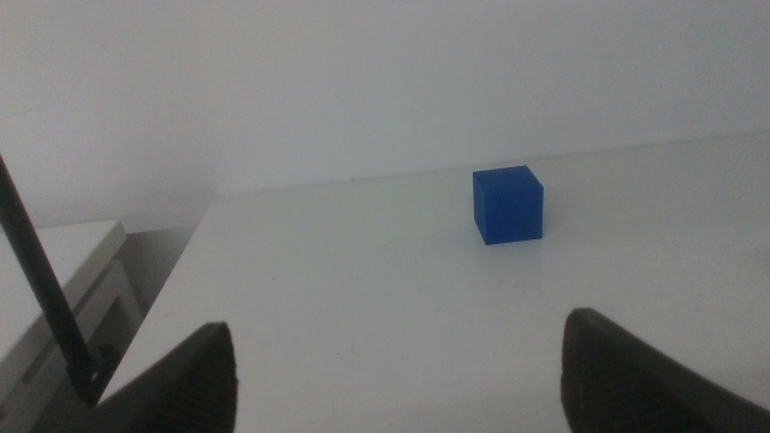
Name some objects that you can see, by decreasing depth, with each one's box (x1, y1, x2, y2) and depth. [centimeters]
- white drawer cabinet: [0, 221, 142, 433], 59.1 cm
- blue cube: [473, 166, 544, 245], 46.5 cm

